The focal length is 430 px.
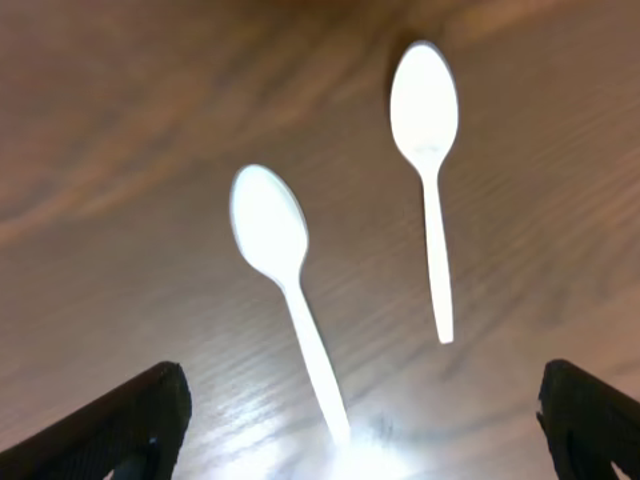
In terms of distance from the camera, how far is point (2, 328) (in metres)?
0.249

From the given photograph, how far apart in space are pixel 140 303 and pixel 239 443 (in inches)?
3.98

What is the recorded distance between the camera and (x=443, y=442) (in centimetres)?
26.8

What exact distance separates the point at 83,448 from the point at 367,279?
0.651ft

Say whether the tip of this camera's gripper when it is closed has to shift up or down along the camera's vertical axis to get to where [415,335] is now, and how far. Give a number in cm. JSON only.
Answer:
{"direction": "down", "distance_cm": 2.3}

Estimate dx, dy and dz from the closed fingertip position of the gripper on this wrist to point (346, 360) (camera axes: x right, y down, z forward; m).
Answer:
(0.008, 0.038, 0.164)

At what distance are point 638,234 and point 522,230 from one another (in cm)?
7.9

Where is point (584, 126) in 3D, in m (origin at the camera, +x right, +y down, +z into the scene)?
(0.159, -0.069, 0.246)

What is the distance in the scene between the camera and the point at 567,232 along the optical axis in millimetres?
254

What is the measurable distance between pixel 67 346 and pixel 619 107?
35.0cm

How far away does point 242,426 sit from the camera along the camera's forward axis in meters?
0.261

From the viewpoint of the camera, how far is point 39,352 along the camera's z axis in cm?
25.1

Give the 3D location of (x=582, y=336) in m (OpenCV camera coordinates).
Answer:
(0.168, 0.062, 0.263)

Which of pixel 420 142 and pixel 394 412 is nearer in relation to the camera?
pixel 420 142

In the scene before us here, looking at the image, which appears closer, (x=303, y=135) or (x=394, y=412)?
(x=303, y=135)

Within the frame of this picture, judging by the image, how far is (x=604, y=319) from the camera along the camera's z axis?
0.860 ft

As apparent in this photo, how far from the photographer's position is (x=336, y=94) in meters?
0.239

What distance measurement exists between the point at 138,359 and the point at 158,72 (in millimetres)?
158

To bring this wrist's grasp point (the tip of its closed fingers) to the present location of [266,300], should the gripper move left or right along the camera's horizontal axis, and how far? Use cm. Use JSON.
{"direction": "left", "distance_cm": 3.8}

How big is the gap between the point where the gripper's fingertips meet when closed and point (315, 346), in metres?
0.165

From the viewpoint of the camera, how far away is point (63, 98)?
0.771 ft

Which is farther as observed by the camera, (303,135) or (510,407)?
(510,407)

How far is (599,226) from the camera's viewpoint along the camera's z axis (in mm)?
254

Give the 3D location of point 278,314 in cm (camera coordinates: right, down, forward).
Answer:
(-2.4, 4.3, 25.3)

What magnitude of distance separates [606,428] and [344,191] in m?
0.191
